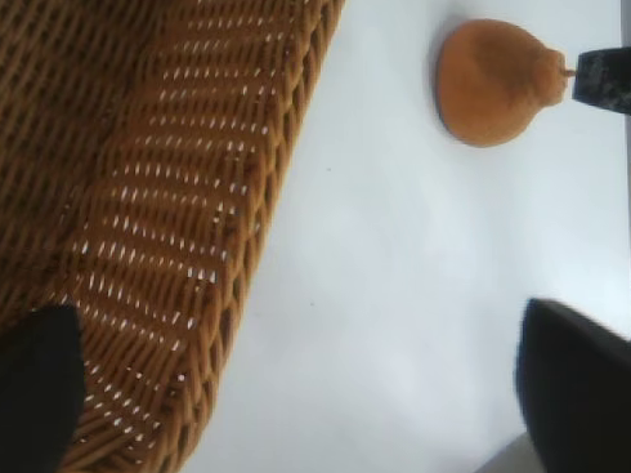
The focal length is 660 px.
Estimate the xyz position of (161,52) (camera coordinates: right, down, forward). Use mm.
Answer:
(-63, -76, 271)

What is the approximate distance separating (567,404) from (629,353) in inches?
0.54

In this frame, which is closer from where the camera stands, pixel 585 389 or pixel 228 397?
pixel 585 389

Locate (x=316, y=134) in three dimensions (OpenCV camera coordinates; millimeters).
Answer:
(0, -54, 348)

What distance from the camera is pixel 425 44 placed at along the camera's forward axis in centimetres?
40.6

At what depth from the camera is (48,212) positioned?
9.82 inches

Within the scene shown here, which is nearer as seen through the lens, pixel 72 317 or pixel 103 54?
pixel 72 317

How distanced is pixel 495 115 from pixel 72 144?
0.257 metres

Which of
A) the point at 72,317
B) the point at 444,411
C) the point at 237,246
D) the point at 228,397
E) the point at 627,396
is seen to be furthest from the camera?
the point at 444,411

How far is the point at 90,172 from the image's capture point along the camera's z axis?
0.260 m

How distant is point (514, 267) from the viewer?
498 millimetres

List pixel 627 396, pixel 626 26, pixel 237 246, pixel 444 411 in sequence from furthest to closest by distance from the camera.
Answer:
pixel 626 26 > pixel 444 411 > pixel 237 246 > pixel 627 396

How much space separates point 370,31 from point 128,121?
16.6cm

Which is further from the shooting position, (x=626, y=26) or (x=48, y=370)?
(x=626, y=26)

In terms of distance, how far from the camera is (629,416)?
3.50 inches

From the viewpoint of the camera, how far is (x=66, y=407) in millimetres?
116

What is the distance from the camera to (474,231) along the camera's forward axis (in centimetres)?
45.7

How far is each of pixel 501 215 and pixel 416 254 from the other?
0.101 m

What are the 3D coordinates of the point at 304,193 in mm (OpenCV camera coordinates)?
(-6, -22, 344)

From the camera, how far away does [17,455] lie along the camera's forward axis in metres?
0.099

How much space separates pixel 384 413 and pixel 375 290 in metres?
0.075

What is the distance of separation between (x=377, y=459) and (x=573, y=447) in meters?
0.310

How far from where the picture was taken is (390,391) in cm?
40.4
